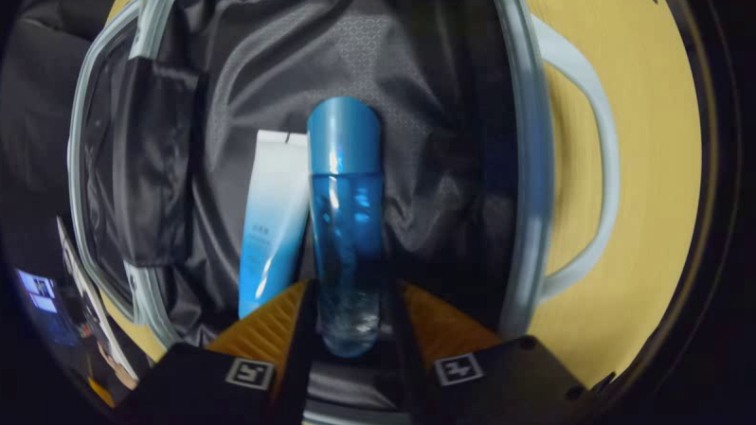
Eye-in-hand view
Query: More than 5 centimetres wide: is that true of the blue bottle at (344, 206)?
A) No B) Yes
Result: A) No
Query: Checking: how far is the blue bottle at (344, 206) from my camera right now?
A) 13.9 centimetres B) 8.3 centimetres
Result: A) 13.9 centimetres
